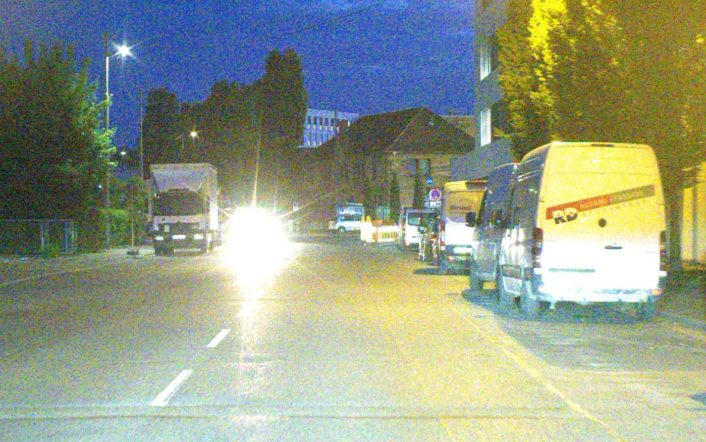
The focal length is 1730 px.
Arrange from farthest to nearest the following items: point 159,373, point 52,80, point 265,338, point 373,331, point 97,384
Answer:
point 52,80 → point 373,331 → point 265,338 → point 159,373 → point 97,384

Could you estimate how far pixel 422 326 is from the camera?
76.9 ft

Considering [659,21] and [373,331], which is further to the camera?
[659,21]

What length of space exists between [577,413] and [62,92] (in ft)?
212

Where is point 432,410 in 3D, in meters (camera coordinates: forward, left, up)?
(13.35, -0.62, -1.46)

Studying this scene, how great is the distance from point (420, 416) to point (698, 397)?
2.97m

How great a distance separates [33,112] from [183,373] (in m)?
59.8

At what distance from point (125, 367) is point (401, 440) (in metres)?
5.85

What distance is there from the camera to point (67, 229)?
72142mm

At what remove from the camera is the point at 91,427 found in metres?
12.2

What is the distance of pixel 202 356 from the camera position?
18.1 meters

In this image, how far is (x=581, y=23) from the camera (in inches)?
1598

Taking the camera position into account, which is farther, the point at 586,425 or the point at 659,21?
the point at 659,21

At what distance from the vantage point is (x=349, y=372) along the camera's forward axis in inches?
653

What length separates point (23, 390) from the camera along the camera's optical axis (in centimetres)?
1479

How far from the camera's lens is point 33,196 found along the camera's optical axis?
7228cm

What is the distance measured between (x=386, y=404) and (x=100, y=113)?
6448cm

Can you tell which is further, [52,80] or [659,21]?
[52,80]

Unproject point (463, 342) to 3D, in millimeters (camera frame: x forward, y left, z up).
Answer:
(20531, -1308, -1437)

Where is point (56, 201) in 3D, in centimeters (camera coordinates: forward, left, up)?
(7202, 1234, 80)

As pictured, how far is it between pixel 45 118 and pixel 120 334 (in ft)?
177

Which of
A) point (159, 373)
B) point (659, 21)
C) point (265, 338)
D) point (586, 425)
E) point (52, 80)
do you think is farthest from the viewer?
point (52, 80)

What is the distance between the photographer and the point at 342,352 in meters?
18.9
